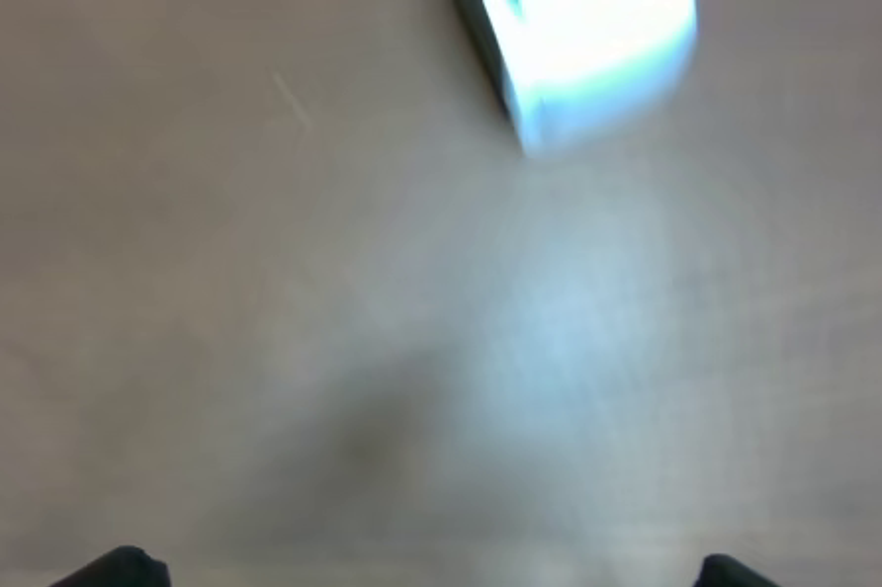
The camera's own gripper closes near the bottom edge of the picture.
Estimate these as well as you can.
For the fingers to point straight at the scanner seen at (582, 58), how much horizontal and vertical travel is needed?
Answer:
right by 6.9 cm; up by 6.7 cm
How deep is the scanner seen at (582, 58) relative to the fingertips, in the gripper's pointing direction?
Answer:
23.1 cm
